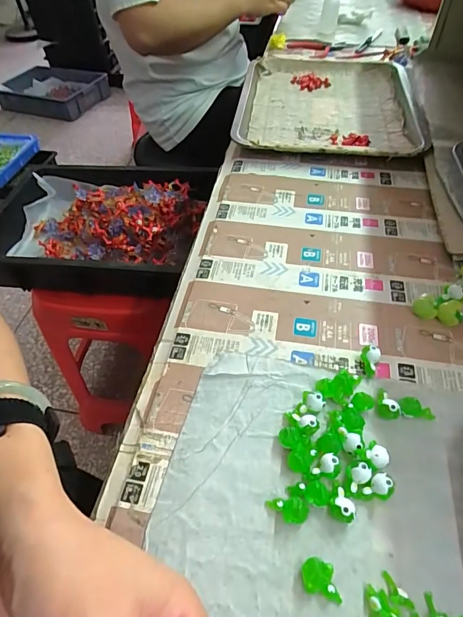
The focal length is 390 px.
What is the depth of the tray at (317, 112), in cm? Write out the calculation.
Opposite edges: (231, 132), (429, 144)
Real size ~ 30.1 cm
Size in the image = sqrt((429 - 231)**2 + (144 - 132)**2) = 198 px
Depth = focal length * real size / size in the image = 390 * 30.1 / 198 = 59.3 cm
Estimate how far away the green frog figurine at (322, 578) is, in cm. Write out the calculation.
Opposite edges: (316, 557), (329, 601)
Real size ~ 2.7 cm
Size in the image = sqrt((329 - 316)**2 + (601 - 557)**2) = 46 px
Depth = focal length * real size / size in the image = 390 * 2.7 / 46 = 22.9 cm
